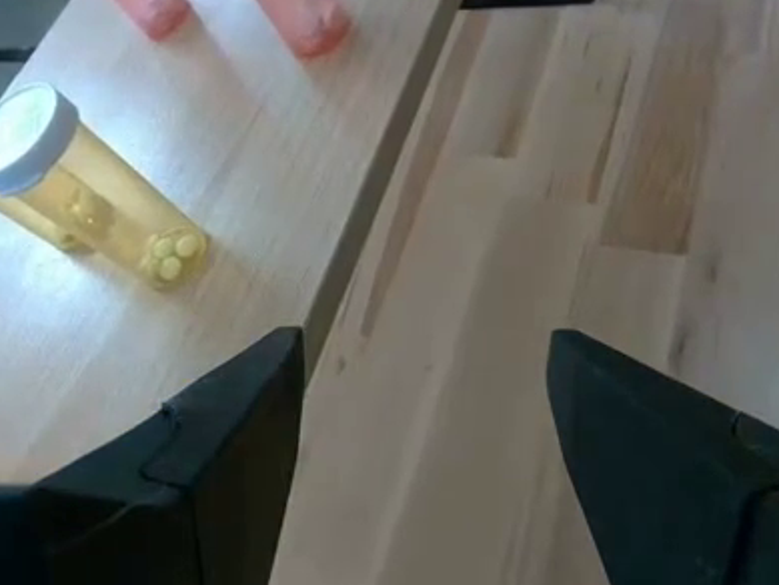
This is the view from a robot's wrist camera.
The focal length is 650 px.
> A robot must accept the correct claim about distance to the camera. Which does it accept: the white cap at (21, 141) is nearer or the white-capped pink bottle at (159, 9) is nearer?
the white cap is nearer
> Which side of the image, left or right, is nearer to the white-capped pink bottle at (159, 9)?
left
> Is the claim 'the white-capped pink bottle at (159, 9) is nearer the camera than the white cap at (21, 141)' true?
no
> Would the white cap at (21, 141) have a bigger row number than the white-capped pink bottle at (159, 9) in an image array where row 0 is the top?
yes
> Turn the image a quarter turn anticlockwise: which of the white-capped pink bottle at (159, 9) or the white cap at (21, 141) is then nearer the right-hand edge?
the white cap
